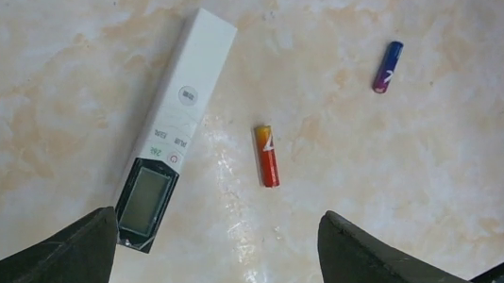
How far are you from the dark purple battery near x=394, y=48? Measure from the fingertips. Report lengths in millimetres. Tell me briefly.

256 millimetres.

